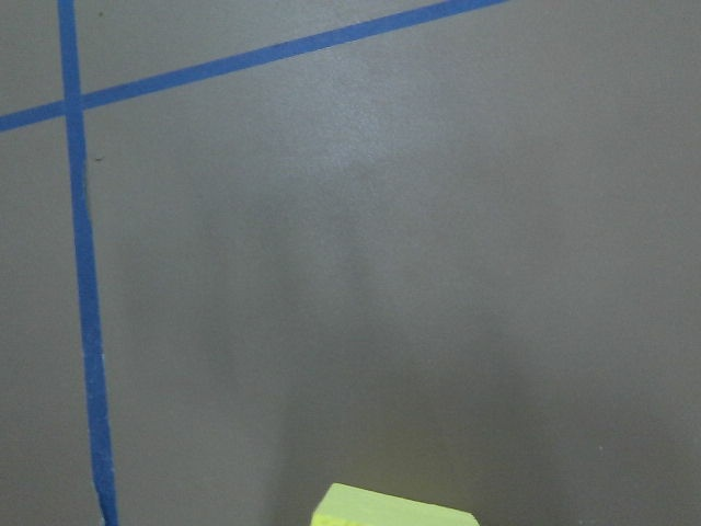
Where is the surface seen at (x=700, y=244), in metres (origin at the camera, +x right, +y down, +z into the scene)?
(0.165, -0.008, 0.237)

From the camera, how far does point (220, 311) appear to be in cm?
24.5

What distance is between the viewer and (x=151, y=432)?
0.232m

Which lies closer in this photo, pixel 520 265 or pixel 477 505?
pixel 477 505

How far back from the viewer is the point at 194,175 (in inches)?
10.40

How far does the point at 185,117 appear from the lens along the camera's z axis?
273mm

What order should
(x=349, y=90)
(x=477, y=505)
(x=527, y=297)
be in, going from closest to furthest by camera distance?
(x=477, y=505)
(x=527, y=297)
(x=349, y=90)

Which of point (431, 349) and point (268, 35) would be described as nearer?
point (431, 349)

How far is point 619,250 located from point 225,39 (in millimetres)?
236

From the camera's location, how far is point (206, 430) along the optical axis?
0.758 feet

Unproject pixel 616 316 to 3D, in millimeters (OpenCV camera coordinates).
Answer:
(122, 25, 232)

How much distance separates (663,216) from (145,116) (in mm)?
270

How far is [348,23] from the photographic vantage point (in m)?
0.282

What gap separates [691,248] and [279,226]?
7.77 inches

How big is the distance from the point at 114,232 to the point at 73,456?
0.355 ft

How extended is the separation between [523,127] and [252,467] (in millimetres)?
210

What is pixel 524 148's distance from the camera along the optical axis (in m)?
0.256

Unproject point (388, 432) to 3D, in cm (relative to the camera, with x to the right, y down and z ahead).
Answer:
(1.7, 7.6, 22.6)

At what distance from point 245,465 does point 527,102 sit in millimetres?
225

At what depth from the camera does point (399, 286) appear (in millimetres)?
242

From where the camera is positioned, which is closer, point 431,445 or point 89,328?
point 431,445

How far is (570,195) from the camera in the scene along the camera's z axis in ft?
0.813

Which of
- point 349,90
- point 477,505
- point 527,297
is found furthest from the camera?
point 349,90
